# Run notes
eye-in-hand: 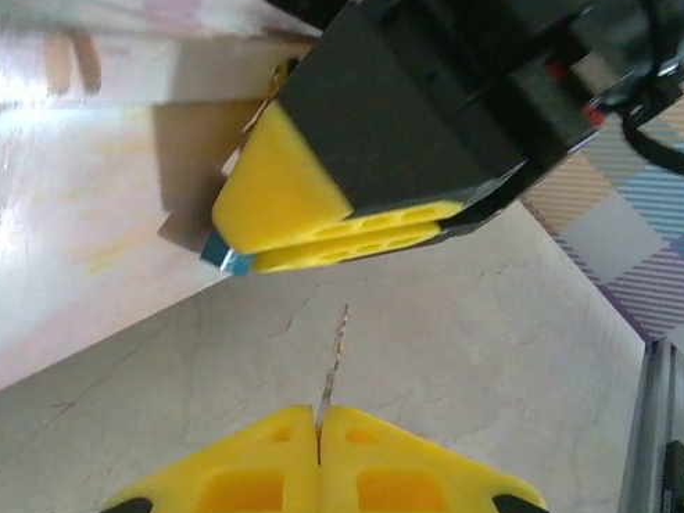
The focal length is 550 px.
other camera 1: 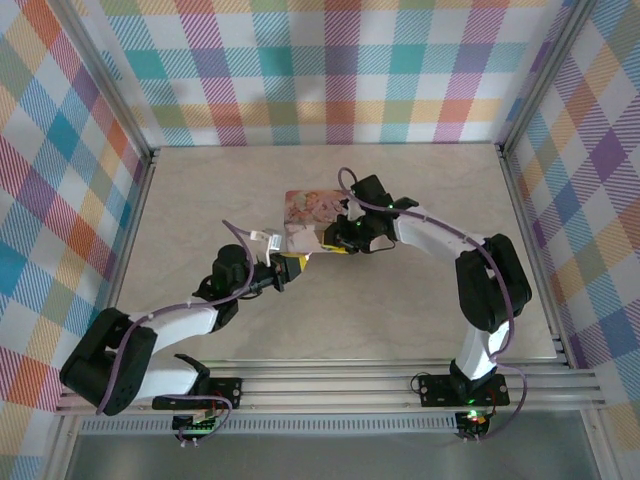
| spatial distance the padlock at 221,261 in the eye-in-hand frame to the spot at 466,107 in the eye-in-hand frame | 7.8 cm |
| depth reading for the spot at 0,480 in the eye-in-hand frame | 17.8 cm |
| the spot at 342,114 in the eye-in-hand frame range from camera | 13.2 cm |
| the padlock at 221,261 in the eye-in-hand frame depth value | 15.3 cm |
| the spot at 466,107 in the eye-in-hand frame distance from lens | 13.5 cm |
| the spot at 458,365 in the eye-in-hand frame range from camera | 38.1 cm |
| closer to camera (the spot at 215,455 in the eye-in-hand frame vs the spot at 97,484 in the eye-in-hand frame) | the spot at 215,455 in the eye-in-hand frame |
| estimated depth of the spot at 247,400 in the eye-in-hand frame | 25.9 cm |
